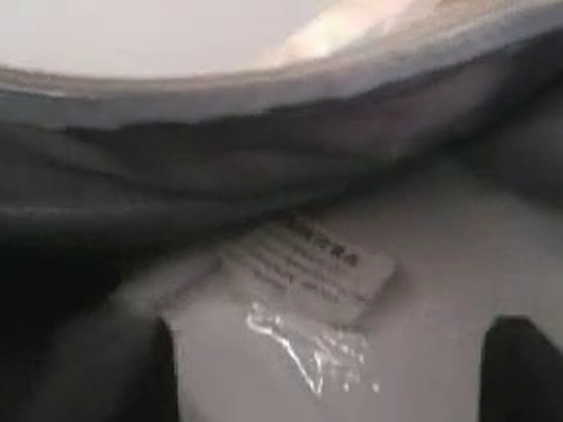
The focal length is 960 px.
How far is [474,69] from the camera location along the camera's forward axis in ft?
0.829

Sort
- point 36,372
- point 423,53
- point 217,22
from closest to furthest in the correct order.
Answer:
point 423,53 < point 36,372 < point 217,22

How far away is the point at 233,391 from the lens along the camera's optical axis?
0.283 m

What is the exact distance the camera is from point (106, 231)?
279 mm

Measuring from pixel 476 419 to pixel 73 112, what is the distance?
5.35 inches

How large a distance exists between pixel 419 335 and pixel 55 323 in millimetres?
109

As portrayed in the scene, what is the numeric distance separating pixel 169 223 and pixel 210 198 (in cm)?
1.5

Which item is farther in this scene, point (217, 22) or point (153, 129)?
point (217, 22)

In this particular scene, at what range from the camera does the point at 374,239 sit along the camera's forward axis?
311 mm

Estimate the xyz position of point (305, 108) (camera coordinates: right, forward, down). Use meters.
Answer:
(0.007, 0.256, -0.027)

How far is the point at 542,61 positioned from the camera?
0.262m

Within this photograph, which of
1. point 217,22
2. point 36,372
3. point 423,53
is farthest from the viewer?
point 217,22

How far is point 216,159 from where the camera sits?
0.268m

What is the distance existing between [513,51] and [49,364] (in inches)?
6.24

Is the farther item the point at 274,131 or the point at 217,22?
the point at 217,22

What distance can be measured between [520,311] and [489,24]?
3.86 inches

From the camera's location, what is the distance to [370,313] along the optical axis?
29.3cm

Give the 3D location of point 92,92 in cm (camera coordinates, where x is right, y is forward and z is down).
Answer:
(-4.8, 24.6, -3.0)

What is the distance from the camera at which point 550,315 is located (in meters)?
0.286

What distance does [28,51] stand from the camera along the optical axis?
0.543m

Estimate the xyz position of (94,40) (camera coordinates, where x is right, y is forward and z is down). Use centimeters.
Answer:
(-10.5, 54.0, -9.6)

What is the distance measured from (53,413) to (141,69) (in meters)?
0.431
